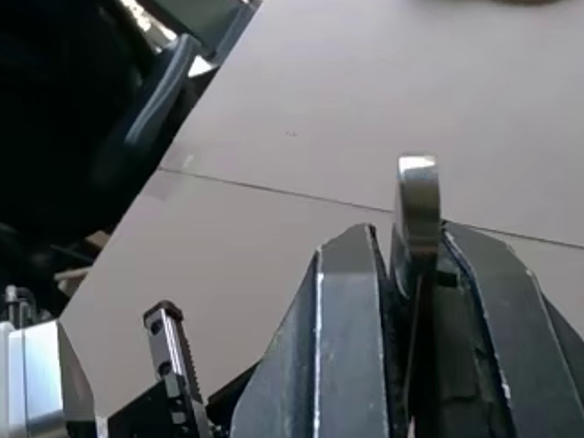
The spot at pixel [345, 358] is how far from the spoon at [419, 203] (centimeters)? 1.7 cm.
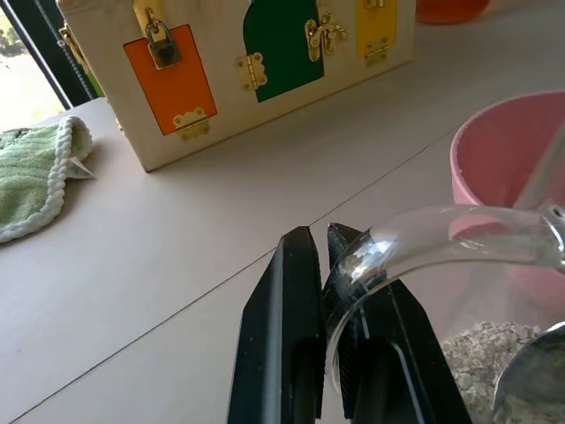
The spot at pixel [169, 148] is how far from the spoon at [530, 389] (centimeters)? 27.9 cm.
